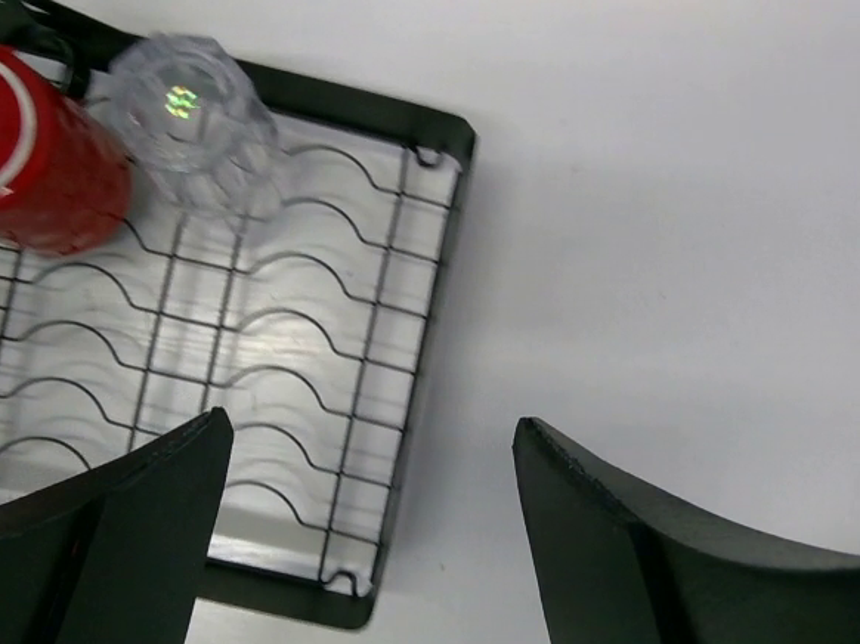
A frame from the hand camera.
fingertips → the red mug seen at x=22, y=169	22.3 centimetres
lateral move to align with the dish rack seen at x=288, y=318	left 6.1 centimetres
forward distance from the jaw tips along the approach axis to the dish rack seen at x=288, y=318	16.3 centimetres
